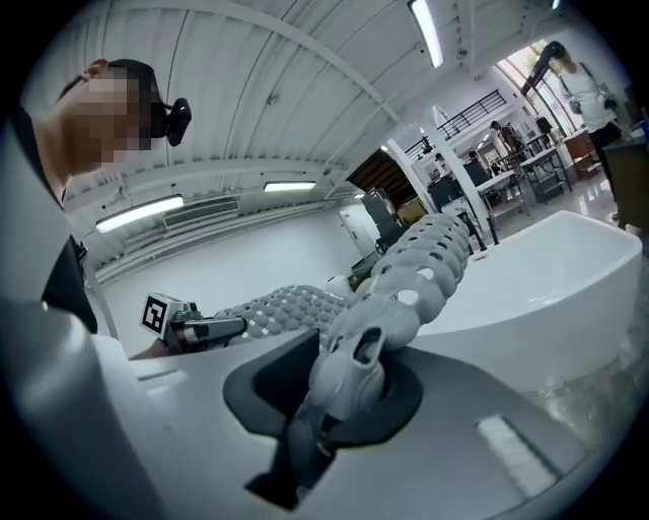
is the camera less than 7 meters away from the spot at pixel x=423, y=173
=> yes
So how far away from us is the spot at pixel x=294, y=169 in this picture?
=> 2.43 meters
Relative to the camera, is the spot at pixel x=205, y=225 nearer than the spot at pixel x=337, y=239?
=> yes
What distance is the spot at pixel x=339, y=221 from the camera at?
=> 5.16 meters
I want to know how far the spot at pixel x=205, y=225 is from the spot at pixel x=423, y=173.
=> 5.23 meters
What distance separates the spot at pixel x=361, y=182 from the camera?
=> 4.13 meters
